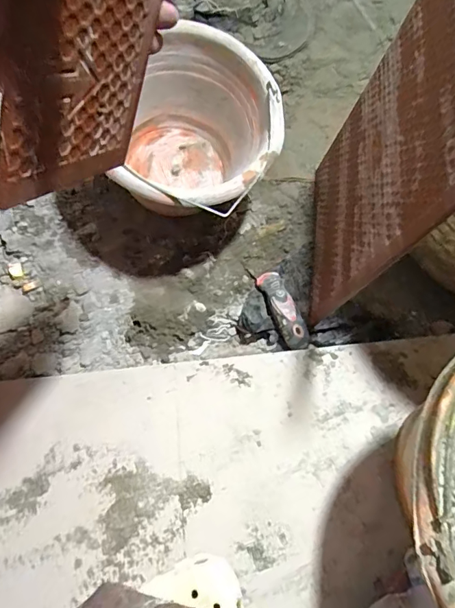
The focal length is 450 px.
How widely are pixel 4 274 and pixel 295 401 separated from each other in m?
0.423

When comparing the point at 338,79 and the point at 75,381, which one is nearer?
the point at 75,381

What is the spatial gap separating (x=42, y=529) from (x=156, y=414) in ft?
0.542

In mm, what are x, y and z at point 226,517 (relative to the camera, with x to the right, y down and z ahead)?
(-1, 229, 522)

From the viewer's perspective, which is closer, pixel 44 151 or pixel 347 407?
pixel 44 151

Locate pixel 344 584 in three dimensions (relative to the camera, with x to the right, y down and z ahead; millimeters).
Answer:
(124, 291, 508)

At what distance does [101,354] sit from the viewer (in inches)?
23.35

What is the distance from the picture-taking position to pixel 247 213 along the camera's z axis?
0.664 m

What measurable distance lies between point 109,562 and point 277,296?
35.0 cm

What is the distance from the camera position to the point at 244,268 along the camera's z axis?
638 millimetres

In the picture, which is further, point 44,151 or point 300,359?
point 300,359

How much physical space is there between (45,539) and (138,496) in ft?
0.345

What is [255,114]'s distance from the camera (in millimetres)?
585

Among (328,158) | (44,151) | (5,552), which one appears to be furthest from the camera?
(328,158)

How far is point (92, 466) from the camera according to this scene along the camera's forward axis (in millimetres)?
535

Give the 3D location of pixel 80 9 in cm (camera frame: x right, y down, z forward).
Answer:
(-6.8, -13.6, 19.5)

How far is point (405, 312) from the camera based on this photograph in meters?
0.621

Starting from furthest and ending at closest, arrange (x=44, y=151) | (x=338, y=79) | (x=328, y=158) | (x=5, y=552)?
1. (x=338, y=79)
2. (x=328, y=158)
3. (x=5, y=552)
4. (x=44, y=151)

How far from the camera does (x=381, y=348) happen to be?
0.560 meters

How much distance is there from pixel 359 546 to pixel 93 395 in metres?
0.339

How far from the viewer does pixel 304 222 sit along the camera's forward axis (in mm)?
656

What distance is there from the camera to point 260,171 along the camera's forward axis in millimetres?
515

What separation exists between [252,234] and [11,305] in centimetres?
34.9
